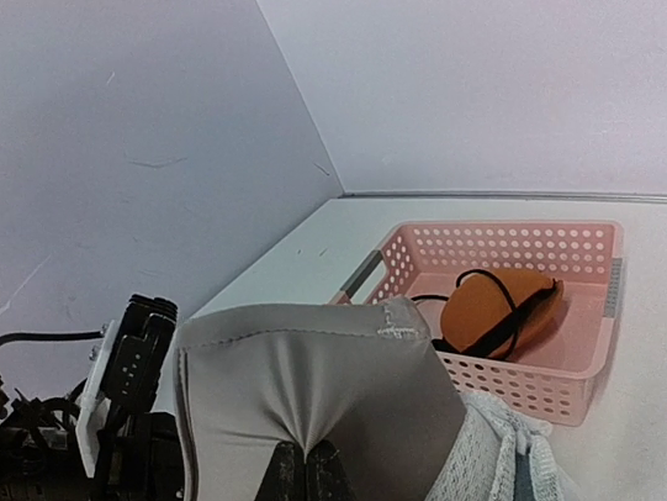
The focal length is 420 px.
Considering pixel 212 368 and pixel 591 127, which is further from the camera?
pixel 591 127

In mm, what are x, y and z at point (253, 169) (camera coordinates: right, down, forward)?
(-166, -168, 860)

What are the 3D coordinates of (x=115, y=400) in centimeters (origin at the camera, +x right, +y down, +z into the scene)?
(-9.8, 6.9, 16.6)

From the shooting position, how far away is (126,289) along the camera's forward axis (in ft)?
2.248

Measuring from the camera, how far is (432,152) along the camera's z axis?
0.789m

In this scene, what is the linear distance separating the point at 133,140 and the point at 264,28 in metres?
0.405

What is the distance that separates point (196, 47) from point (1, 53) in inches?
14.95

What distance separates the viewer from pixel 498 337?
0.378 metres

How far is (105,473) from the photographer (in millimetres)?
166

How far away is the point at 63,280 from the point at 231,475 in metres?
0.654

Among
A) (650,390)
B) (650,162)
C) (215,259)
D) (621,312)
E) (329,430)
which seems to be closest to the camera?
(329,430)

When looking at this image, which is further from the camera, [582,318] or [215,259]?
[215,259]

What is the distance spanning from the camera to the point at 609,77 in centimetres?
48.7

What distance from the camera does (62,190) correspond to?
59.4 centimetres

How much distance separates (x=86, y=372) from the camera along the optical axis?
636 millimetres

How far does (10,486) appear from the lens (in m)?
0.151

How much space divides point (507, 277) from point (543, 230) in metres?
0.081
